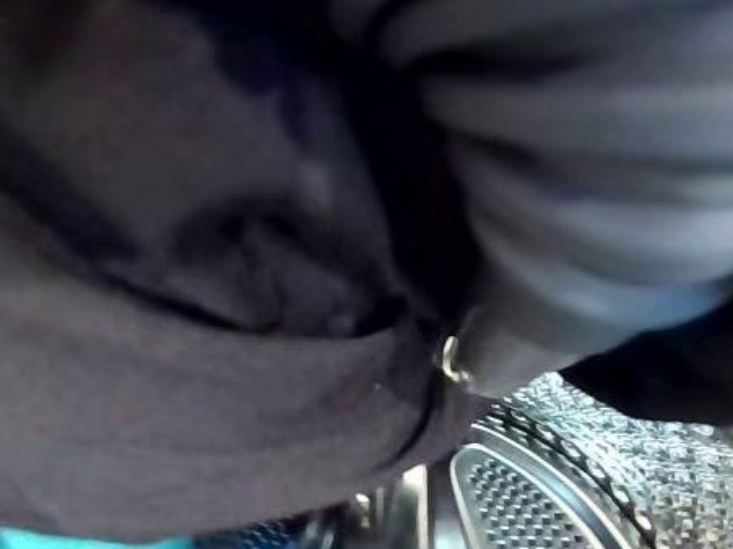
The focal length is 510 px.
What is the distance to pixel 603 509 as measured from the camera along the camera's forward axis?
0.41 meters

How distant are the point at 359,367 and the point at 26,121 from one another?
6.1cm

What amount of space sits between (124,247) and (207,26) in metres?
0.03

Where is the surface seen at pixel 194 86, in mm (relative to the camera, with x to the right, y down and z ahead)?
(-26, -28, 80)

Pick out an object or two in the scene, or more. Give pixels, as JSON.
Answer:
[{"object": "black garment", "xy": [91, 283]}]

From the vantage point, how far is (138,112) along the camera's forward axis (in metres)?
0.08

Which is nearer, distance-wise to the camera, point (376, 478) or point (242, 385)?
point (242, 385)

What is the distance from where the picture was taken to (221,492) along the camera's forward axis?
7.5 centimetres

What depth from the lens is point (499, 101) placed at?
0.05 metres

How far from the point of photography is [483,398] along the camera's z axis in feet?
0.33

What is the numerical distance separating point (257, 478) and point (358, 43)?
65 millimetres

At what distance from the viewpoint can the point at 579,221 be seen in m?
0.05

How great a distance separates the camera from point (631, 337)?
69 millimetres

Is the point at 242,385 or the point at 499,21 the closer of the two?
the point at 499,21

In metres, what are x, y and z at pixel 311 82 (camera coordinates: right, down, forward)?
(-0.009, -0.029, 0.080)

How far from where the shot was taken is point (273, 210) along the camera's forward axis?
2.83 inches

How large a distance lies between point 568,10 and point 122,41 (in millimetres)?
61

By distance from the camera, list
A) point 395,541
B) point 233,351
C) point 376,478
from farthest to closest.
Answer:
point 395,541
point 376,478
point 233,351
